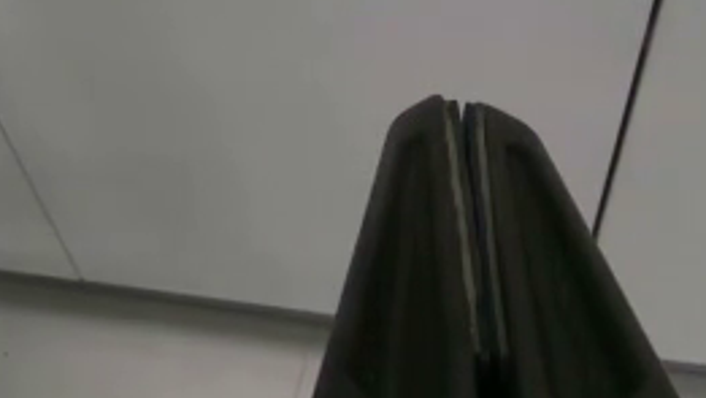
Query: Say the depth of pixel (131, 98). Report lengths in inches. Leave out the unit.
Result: 20.1
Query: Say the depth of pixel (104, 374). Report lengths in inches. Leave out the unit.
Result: 28.9
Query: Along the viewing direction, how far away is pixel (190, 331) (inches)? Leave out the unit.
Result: 29.6
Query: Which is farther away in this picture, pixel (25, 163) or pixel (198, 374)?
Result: pixel (198, 374)
